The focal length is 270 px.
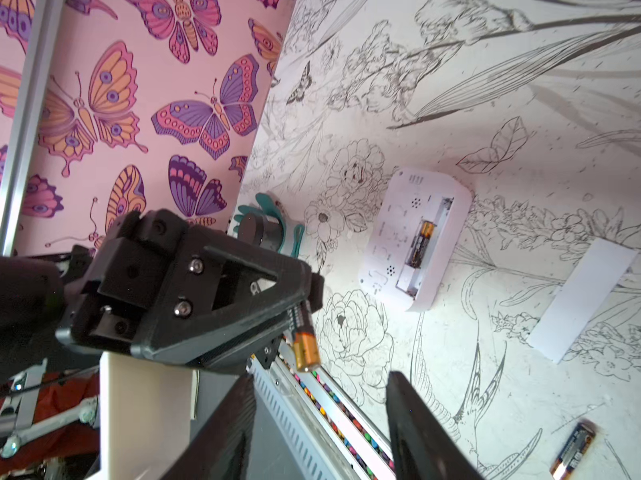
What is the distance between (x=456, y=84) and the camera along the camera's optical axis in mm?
313

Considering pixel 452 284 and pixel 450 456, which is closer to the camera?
pixel 450 456

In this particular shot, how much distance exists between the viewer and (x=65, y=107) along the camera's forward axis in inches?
20.19

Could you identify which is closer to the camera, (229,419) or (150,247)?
(229,419)

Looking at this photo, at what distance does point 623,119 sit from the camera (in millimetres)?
212

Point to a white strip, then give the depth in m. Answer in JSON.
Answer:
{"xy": [582, 299], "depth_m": 0.212}

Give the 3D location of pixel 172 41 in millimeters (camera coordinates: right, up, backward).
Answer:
(-322, 404, -578)

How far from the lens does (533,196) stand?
0.246 m

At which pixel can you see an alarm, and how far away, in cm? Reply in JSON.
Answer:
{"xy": [399, 232], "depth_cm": 28.6}

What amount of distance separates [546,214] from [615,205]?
1.64 inches

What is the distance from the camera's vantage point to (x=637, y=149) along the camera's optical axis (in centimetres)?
20.4

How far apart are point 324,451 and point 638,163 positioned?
426 mm

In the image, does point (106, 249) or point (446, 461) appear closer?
point (446, 461)

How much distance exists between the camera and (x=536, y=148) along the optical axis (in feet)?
0.816

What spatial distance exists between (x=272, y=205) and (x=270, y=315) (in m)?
0.431

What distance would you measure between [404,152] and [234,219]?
0.410m

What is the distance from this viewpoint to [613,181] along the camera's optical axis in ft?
0.691

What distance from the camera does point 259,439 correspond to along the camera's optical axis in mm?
470

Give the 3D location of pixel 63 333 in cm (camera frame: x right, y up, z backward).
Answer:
(-11.3, -3.8, -11.9)
